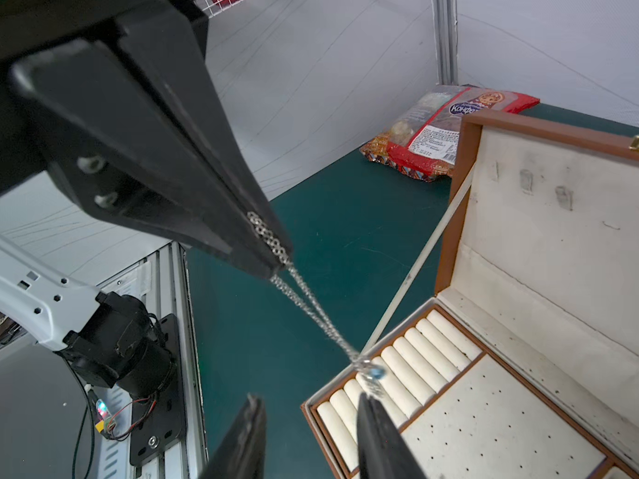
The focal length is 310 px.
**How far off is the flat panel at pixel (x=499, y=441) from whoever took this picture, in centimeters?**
23.8 centimeters.

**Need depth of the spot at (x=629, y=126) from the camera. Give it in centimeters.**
50.9 centimeters.

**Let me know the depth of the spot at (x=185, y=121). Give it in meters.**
0.086 meters.

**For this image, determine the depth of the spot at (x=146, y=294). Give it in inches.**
23.1 inches.

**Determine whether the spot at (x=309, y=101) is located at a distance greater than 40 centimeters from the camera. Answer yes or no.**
Yes.

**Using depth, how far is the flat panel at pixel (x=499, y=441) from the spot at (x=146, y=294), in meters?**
0.585 meters.

